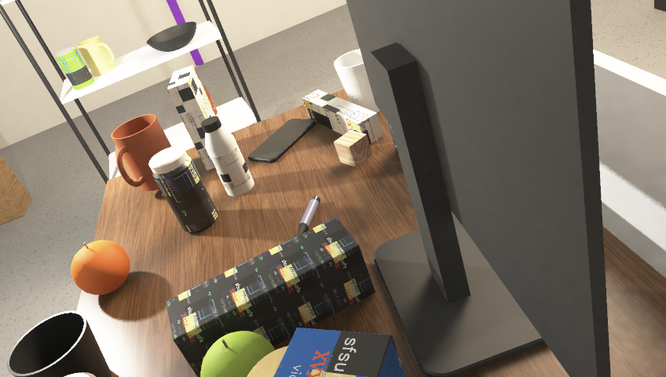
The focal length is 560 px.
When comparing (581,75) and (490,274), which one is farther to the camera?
(490,274)

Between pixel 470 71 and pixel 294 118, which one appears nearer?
pixel 470 71

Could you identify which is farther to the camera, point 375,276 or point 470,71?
point 375,276

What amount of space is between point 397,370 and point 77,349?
409 mm

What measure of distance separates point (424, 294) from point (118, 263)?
437 millimetres

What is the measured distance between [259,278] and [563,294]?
1.211 ft

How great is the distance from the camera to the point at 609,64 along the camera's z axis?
0.586 m

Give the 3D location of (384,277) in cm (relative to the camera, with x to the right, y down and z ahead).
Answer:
(6.0, 10.4, 65.8)

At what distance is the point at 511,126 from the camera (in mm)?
305

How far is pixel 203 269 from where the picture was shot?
797 mm

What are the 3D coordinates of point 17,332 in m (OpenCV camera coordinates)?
(-1.066, 0.487, 1.910)

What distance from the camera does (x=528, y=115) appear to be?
0.910 ft

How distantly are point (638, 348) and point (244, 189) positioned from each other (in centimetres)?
62.0

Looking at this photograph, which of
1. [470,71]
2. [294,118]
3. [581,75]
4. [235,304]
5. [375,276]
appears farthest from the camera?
[294,118]

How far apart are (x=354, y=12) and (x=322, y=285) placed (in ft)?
1.068

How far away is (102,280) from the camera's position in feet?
2.554

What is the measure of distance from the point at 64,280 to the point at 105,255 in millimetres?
1503

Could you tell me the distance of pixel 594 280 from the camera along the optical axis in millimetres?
278

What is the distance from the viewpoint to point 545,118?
26.0 centimetres

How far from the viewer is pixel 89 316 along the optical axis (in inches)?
30.88

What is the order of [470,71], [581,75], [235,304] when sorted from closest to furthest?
[581,75] < [470,71] < [235,304]

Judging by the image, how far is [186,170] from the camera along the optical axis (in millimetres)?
831

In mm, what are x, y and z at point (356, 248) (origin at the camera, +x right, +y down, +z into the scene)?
(26, 66, 619)
